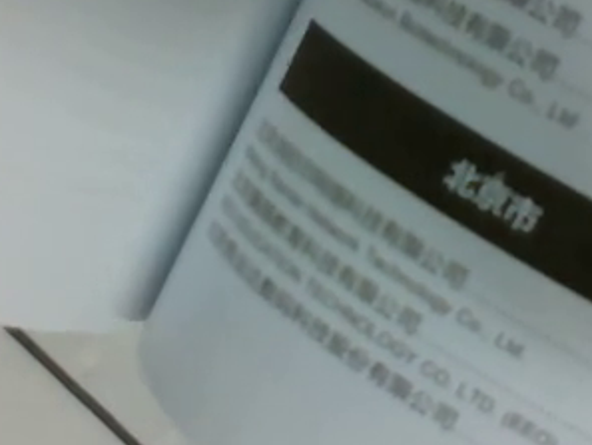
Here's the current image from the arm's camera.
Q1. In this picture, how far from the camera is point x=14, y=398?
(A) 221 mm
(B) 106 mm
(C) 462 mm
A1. (A) 221 mm

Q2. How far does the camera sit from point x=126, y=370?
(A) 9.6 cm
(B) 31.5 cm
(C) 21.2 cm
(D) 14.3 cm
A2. (C) 21.2 cm

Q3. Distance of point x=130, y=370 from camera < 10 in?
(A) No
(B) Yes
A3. (B) Yes

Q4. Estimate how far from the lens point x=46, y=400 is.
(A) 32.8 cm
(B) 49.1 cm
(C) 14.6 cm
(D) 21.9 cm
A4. (D) 21.9 cm

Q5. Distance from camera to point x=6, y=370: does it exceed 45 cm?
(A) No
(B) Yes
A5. (A) No

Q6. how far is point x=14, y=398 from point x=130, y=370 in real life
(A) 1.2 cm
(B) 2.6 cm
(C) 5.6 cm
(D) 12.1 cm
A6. (B) 2.6 cm

